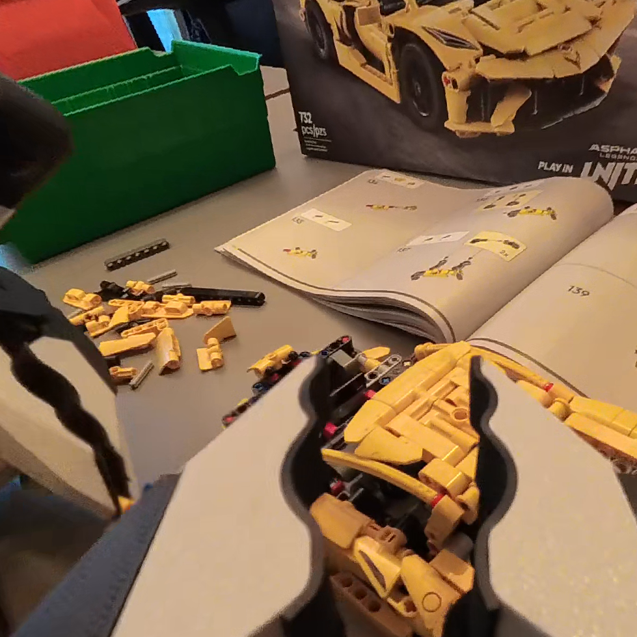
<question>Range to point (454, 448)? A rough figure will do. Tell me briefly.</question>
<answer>Relative to the camera, point (454, 448) sits at a depth of 17 cm.</answer>
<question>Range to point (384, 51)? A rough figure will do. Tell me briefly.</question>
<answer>Relative to the camera, point (384, 51) sits at a depth of 51 cm.</answer>
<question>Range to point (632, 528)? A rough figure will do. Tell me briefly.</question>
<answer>Relative to the camera, point (632, 528) sits at a depth of 7 cm.</answer>
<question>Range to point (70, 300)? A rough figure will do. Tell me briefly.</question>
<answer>Relative to the camera, point (70, 300) sits at a depth of 46 cm.</answer>
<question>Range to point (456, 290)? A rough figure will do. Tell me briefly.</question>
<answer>Relative to the camera, point (456, 290) sits at a depth of 31 cm.</answer>
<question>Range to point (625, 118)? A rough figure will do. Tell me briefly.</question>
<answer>Relative to the camera, point (625, 118) sits at a depth of 38 cm.</answer>
